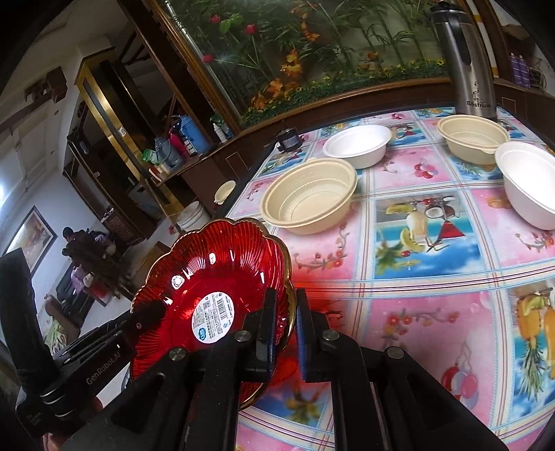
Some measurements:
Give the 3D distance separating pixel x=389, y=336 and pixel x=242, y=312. About 0.123 metres apart.
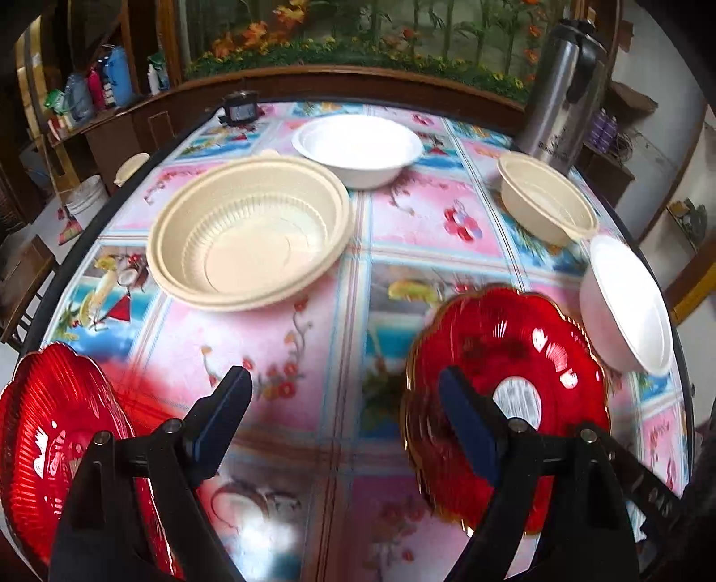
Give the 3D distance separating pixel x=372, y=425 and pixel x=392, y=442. About 0.015 metres apart.
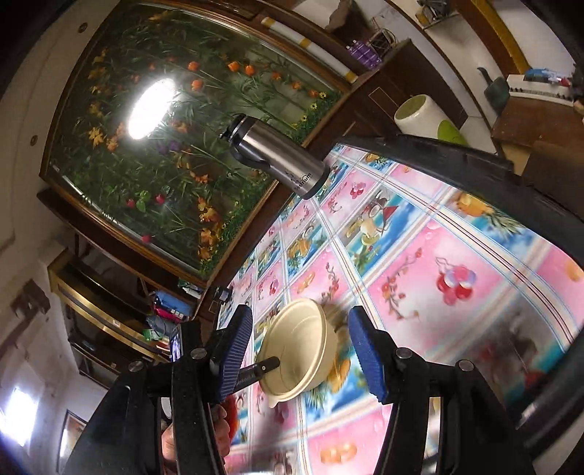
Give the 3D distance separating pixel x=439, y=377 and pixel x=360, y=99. About 1.501 metres apart.
